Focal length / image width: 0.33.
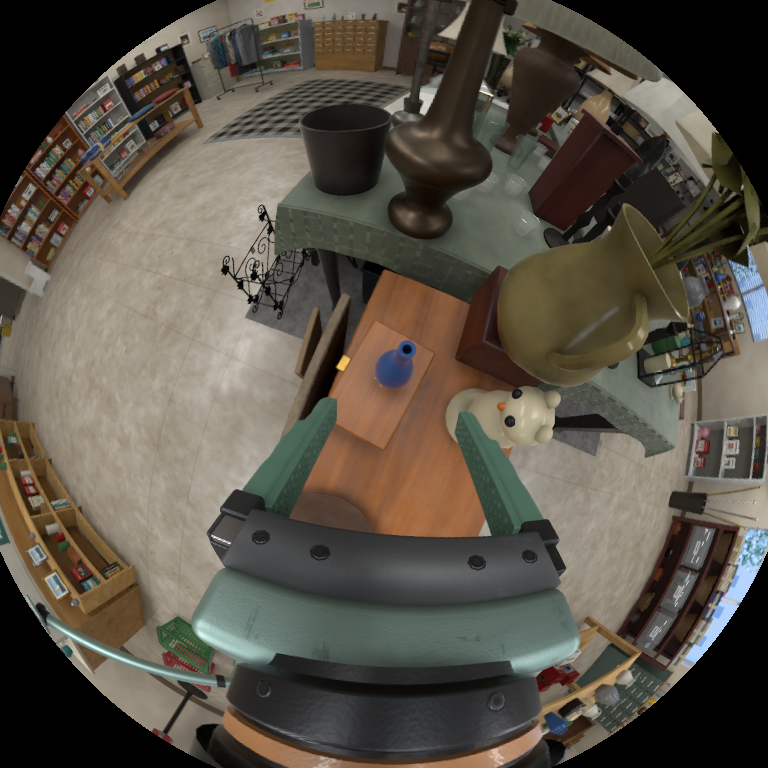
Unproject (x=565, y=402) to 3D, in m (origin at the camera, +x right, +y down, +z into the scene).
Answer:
(1.091, 0.111, 1.244)

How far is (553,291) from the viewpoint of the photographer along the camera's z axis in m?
0.221

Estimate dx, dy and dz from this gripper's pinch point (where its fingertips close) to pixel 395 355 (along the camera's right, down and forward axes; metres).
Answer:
(0.003, -0.051, 0.089)

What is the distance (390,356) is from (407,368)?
23 millimetres

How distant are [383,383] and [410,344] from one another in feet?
0.316

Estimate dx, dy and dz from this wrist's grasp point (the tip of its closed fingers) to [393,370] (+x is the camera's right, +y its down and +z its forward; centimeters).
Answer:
(0.2, -3.7, 11.5)

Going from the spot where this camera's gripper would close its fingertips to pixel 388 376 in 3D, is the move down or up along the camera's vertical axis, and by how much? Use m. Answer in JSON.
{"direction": "up", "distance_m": 0.030}

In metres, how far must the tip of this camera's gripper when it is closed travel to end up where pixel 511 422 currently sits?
0.187

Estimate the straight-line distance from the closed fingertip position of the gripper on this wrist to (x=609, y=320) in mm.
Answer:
240

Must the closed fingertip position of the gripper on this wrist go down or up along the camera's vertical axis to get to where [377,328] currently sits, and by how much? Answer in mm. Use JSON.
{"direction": "up", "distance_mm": 107}

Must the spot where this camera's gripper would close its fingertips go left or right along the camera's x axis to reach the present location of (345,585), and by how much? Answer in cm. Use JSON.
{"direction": "left", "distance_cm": 1.7}

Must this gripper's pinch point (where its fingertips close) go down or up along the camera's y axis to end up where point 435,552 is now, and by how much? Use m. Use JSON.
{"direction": "down", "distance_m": 0.019}

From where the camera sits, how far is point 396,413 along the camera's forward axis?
14.36 inches

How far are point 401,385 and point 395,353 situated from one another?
0.067 metres

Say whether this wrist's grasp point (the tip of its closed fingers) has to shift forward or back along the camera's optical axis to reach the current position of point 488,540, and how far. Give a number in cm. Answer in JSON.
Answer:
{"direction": "back", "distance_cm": 11.3}

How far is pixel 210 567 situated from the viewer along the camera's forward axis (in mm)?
931

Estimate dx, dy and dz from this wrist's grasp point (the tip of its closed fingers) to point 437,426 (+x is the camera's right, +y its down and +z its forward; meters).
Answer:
(0.095, 0.060, 0.309)

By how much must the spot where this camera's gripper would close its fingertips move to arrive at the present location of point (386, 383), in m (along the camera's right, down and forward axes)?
(-0.006, -0.022, 0.147)

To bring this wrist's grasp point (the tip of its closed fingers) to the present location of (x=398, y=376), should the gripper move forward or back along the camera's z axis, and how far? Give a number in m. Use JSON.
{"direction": "forward", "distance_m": 0.123}

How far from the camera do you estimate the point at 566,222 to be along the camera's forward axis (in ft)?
1.573
